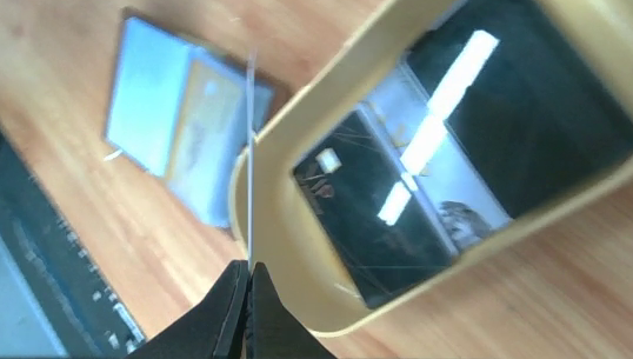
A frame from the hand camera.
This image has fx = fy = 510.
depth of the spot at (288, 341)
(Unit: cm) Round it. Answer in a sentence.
Looking through the camera, the spot at (288, 341) is about 8 centimetres away.
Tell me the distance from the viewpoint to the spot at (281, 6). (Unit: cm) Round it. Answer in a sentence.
From the viewpoint of this photo, the spot at (281, 6) is 29 centimetres away.
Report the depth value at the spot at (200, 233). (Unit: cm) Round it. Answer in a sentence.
From the viewpoint of this photo, the spot at (200, 233) is 34 centimetres away.
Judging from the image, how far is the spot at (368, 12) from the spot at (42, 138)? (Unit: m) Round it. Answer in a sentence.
The distance separating the spot at (368, 12) and the spot at (42, 138) is roughly 0.37 metres.
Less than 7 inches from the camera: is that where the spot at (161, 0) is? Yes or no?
No
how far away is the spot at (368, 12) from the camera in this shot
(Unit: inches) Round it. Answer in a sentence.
The spot at (368, 12) sits 10 inches from the camera.
